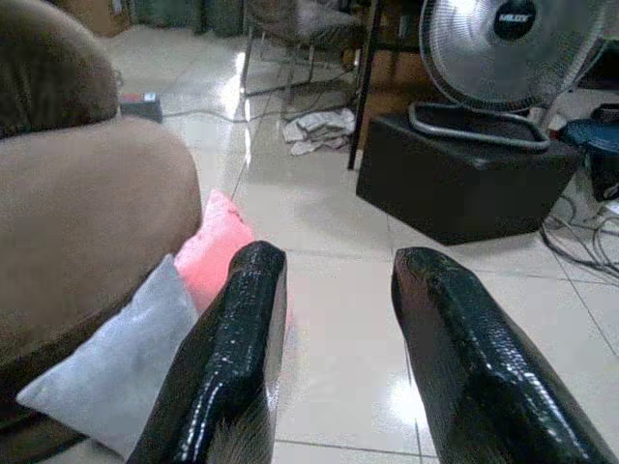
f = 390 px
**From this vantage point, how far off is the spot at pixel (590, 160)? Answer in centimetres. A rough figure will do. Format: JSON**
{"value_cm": 116}

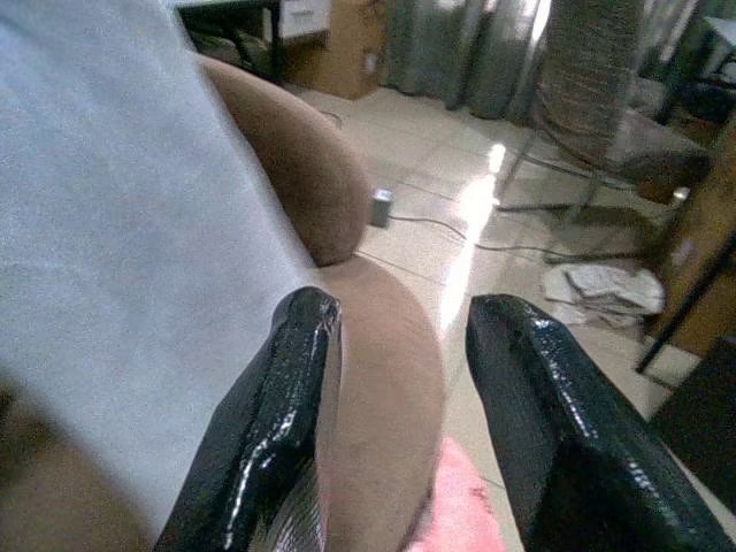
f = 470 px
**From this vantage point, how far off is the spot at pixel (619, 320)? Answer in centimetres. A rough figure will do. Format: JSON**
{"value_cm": 123}

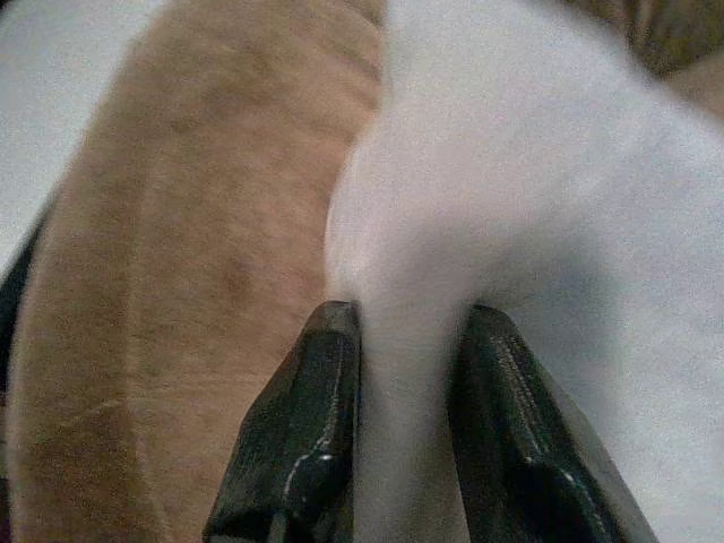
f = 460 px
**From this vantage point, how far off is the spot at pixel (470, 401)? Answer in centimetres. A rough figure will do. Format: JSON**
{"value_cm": 7}

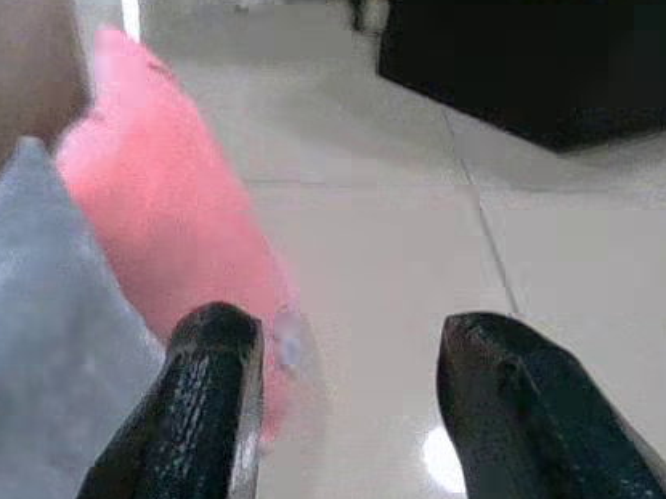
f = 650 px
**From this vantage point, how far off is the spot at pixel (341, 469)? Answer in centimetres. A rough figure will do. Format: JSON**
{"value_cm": 66}

